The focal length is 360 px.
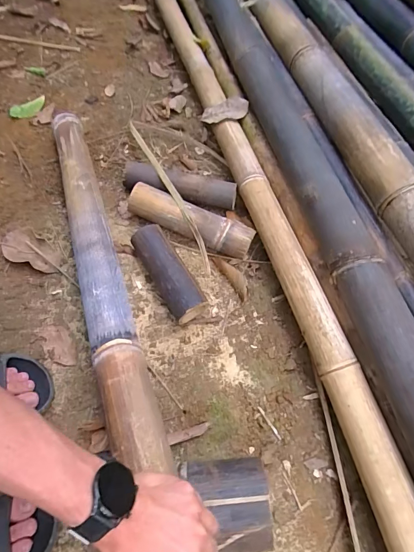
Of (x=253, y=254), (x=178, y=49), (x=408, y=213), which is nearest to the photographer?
(x=408, y=213)

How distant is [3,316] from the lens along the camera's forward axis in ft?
1.997

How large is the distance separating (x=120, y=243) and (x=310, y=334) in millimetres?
373

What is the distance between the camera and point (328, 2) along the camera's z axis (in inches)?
39.50

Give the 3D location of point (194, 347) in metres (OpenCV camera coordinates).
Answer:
(-0.022, 0.121, 0.614)

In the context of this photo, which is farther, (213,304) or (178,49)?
(178,49)

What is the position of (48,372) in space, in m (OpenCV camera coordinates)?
(-0.246, 0.150, 0.550)

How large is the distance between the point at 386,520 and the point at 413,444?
99 millimetres

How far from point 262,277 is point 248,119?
36.7 centimetres

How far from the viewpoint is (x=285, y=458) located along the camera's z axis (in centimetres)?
54.2

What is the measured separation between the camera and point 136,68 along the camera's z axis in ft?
3.380

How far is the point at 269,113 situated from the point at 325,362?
0.501 meters

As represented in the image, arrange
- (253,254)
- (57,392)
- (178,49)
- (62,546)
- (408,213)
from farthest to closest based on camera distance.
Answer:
(178,49)
(253,254)
(408,213)
(57,392)
(62,546)

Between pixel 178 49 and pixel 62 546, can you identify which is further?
pixel 178 49

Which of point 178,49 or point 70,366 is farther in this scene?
point 178,49

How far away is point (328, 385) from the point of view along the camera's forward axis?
1.786 feet

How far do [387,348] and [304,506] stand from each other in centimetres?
24.8

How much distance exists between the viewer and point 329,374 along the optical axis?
0.544 m

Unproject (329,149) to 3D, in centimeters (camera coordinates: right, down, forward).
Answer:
(26.6, -27.6, 78.2)

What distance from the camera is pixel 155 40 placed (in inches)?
40.97

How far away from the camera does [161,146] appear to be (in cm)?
82.8

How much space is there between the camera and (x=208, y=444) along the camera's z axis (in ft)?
1.753

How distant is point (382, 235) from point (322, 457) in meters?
0.402
